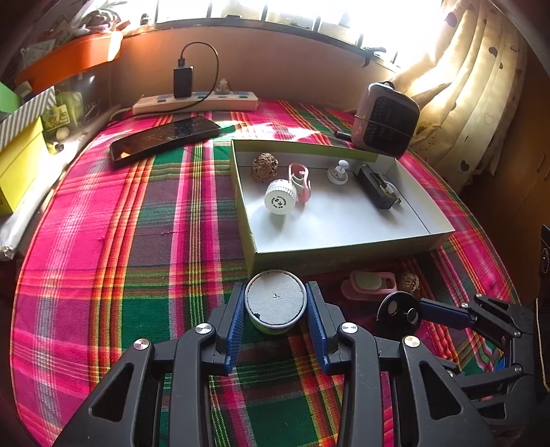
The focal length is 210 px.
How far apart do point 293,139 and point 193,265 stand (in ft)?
0.824

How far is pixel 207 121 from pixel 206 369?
324mm

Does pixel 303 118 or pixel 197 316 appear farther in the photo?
pixel 303 118

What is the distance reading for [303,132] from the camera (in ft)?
1.104

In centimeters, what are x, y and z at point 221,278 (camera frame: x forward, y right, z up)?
(14.5, -3.8, -3.2)

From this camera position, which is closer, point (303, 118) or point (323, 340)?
point (323, 340)

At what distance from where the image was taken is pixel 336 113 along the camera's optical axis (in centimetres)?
50.4

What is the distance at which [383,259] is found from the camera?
0.173m

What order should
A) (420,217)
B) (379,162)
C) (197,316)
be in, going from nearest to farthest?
(197,316)
(420,217)
(379,162)

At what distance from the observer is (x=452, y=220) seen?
274 millimetres

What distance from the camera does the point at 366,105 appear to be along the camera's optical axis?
11.02 inches

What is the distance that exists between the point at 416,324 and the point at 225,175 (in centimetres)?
23.1

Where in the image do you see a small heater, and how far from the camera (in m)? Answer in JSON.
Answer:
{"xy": [385, 120], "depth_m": 0.286}

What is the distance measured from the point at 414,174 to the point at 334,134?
7.14 inches

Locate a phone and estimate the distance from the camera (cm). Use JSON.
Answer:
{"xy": [165, 138], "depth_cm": 23.6}

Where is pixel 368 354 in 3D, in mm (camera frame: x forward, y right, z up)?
(62, 34, -43)

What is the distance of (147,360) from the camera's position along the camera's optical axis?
56mm

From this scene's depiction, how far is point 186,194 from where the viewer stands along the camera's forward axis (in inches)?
7.57

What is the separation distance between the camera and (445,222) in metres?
0.199

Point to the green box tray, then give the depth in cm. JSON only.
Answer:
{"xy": [344, 256], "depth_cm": 14.5}
